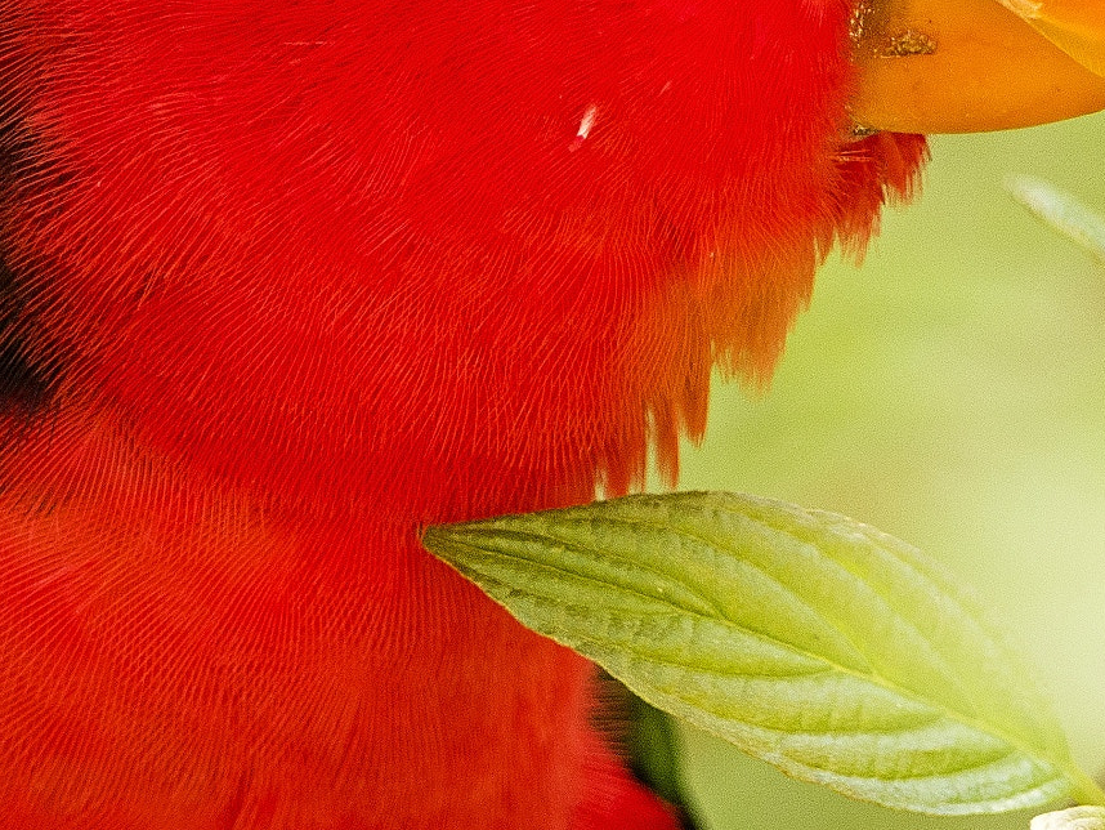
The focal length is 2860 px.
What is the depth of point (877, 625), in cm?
11.6
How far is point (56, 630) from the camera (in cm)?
14.8
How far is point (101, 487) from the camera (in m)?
0.148
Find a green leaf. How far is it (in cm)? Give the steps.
Pixel: (787, 641)
Edge pixels: (430, 532), (1097, 790)
Size in the image = sqrt((1097 - 430)**2 + (790 - 532)**2) = 715 px
True size ~ 2.9 cm
Depth = focal length * true size / size in the image = 2860 * 2.9 / 715 = 11.6 cm
